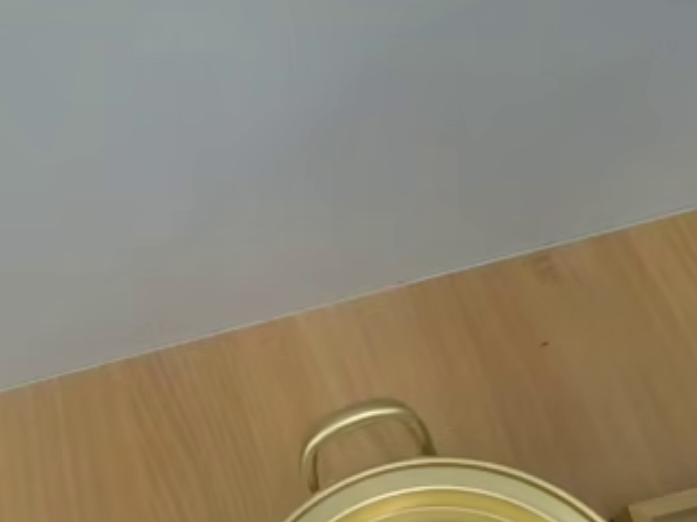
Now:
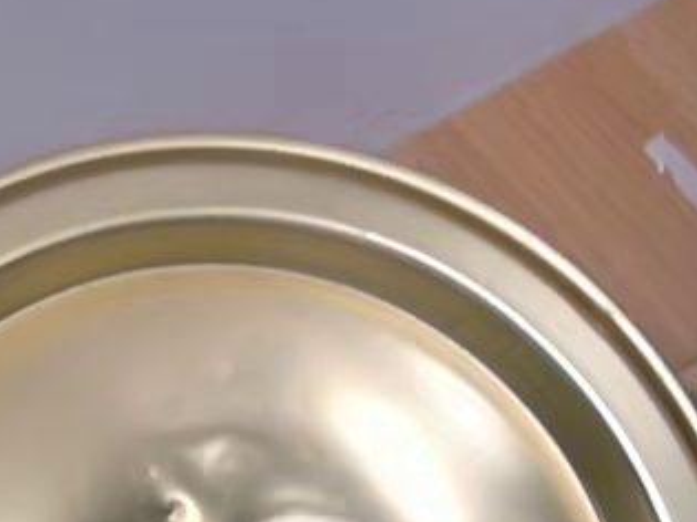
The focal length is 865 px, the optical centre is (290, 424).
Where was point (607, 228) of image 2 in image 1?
out of view
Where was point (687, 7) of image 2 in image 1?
out of view
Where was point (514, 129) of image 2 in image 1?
[676, 253]
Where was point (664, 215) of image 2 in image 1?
out of view
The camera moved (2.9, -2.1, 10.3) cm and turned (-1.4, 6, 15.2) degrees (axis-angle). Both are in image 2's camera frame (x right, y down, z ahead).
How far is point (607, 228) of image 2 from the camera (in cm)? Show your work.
Match in image 1: out of view, so can't triangulate
Depth by eye ≈ 34.4 cm
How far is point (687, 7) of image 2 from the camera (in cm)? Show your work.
Match in image 1: out of view, so can't triangulate
Depth by eye ≈ 37.6 cm
